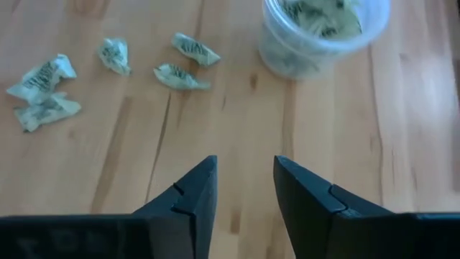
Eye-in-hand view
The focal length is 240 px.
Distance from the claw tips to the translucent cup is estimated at 13.5 cm.
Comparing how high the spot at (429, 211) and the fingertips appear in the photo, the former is lower.
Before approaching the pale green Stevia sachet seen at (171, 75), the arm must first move 6.7 cm to the left and 2.3 cm up.
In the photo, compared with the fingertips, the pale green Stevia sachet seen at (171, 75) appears higher.
